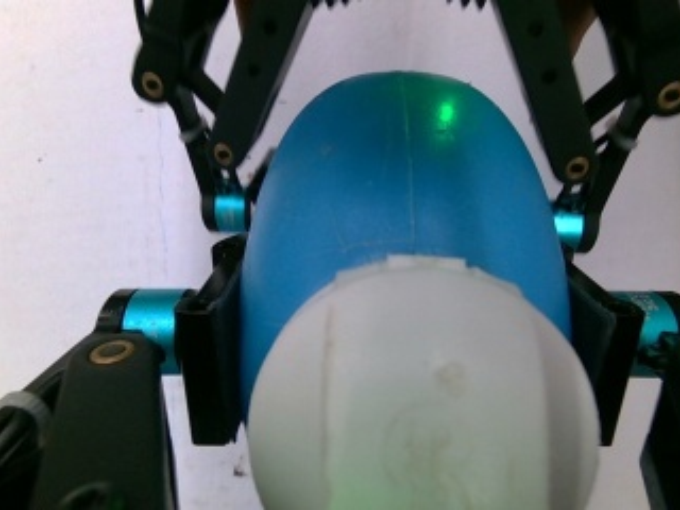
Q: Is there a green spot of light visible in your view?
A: Yes, a bright green spot of light is visible.
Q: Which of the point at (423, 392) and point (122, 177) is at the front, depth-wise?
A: The point at (423, 392)
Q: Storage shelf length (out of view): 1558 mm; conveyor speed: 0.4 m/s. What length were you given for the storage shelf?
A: The storage shelf's length was given as 1558 mm.
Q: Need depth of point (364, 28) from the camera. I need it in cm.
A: ~26.7 centimetres
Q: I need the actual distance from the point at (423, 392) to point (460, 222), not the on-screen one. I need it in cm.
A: ~3.3 centimetres
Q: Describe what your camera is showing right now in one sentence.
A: A smooth, rounded blue and white object sits between the black gripper fingers, which have shiny teal joints, against a pale surface.
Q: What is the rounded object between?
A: The black gripper fingers.
